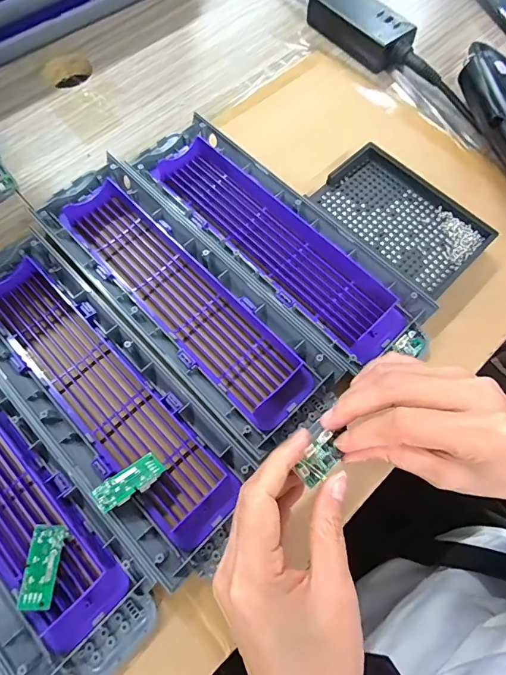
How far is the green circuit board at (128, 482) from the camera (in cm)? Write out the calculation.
Endpoints: (96, 504), (161, 463)
Real span ≈ 4.8 cm
Apparent span = sqrt((161 - 96)^2 + (504 - 463)^2) = 77 px
Focal length ≈ 390 px
Distance from the camera = focal length * real span / apparent span = 390 * 4.8 / 77 = 24.3 cm
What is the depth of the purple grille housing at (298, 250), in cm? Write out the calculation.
Endpoints: (186, 131), (416, 355)
Real span ≈ 26.5 cm
Apparent span = sqrt((416 - 186)^2 + (355 - 131)^2) = 321 px
Distance from the camera = focal length * real span / apparent span = 390 * 26.5 / 321 = 32.2 cm
